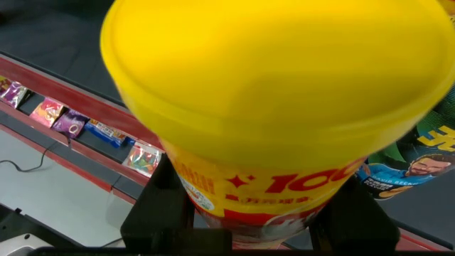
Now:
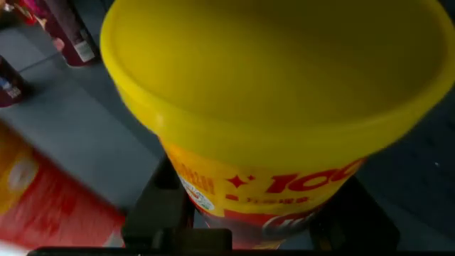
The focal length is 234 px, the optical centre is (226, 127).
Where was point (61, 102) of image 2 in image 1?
[38, 20]
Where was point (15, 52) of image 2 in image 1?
out of view
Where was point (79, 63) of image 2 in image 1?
out of view
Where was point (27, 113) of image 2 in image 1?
[10, 31]
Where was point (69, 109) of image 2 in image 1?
[48, 23]
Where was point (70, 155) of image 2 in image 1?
[64, 47]
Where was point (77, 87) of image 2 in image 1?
[48, 10]
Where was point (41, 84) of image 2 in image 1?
[12, 12]
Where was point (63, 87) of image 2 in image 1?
[34, 11]
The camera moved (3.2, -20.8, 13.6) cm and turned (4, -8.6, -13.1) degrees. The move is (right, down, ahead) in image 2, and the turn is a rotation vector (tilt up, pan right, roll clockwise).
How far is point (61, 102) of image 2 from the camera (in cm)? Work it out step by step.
In image 1: (38, 20)
Lens distortion: small
Corrected for the turn = (38, 20) rotated by (-4, 8.6, 13.1) degrees = (117, 17)
Disparity in y = 17 − 102 = -85 px
Pixels from centre = 17 − 127 = -110 px
Depth = (focal length × move down − pixels from centre × move ahead) / disparity = (234 × (-20.8) − (-110) × 13.6) / (-85) = (-4867.2 − (-1496)) / (-85) = -3371.2 / (-85) = 39.7 cm
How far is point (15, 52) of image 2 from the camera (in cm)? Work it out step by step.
In image 1: out of view, so can't triangulate
Depth ≈ 48.9 cm
